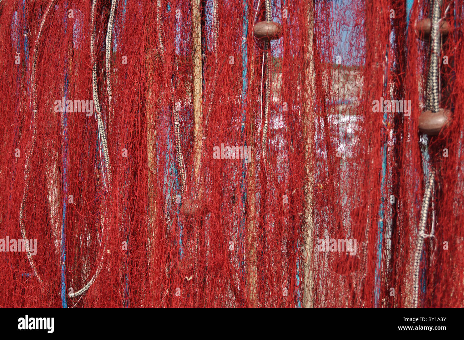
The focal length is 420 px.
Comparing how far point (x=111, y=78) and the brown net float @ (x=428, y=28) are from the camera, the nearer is the brown net float @ (x=428, y=28).
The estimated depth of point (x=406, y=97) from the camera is 133 centimetres.
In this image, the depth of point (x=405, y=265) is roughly 137 centimetres.
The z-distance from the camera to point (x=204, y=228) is 142 centimetres.
